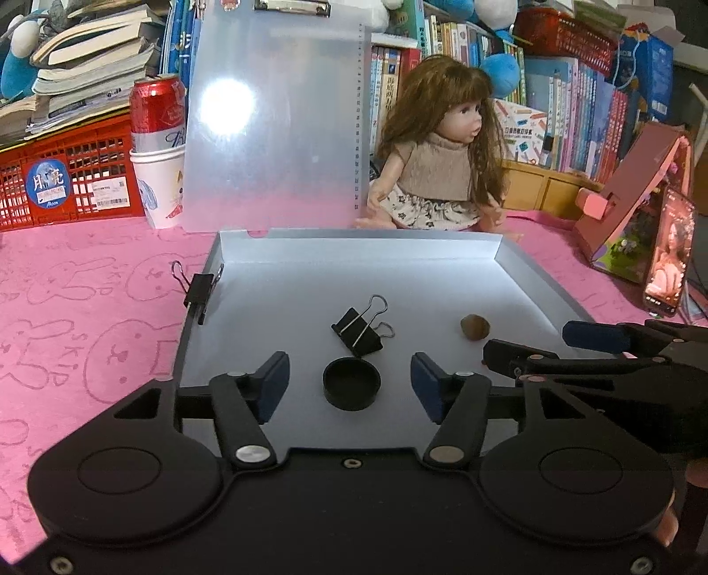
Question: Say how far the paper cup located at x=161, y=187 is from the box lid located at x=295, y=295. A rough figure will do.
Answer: 217 mm

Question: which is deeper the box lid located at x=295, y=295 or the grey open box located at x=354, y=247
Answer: The grey open box

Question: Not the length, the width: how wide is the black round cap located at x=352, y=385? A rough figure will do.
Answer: 34 mm

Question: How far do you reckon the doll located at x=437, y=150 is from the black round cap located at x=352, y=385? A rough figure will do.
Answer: 306 mm

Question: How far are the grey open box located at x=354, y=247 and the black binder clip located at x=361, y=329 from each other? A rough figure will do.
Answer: 109 mm

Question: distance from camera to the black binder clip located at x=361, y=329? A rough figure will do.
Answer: 218 mm

